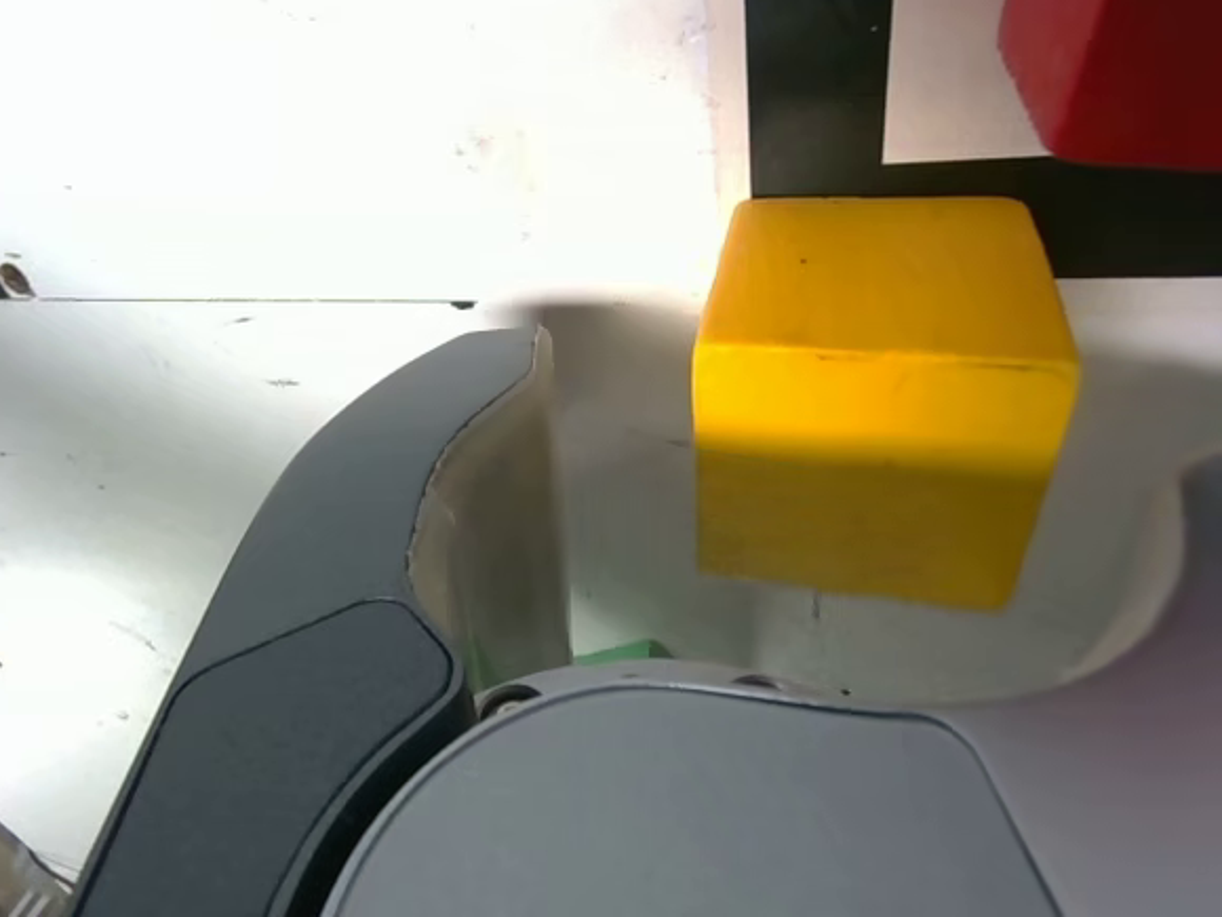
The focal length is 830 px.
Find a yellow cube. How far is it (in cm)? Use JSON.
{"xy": [888, 353], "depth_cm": 8.7}
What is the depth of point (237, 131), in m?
0.143
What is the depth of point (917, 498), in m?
0.095
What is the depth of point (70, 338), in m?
0.193
